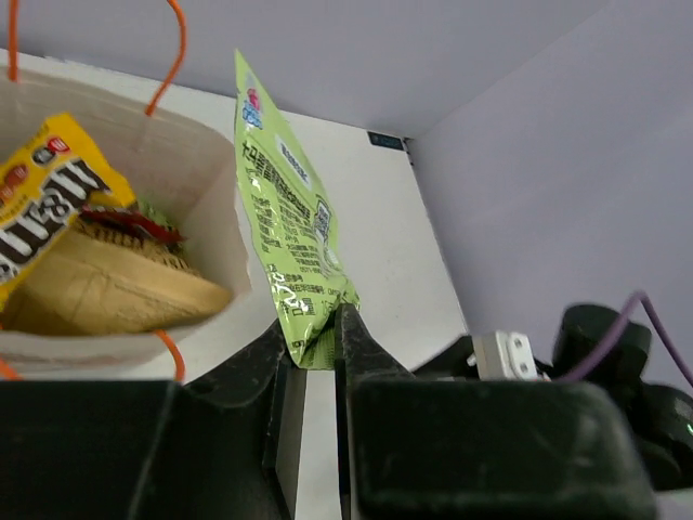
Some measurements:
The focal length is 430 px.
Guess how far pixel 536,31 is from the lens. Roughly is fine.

approximately 74 centimeters

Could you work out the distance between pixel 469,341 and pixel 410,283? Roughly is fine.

approximately 41 centimeters

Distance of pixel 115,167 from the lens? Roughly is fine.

approximately 33 centimeters

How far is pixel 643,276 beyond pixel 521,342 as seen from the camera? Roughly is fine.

approximately 34 centimeters

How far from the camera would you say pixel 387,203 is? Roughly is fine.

approximately 86 centimeters

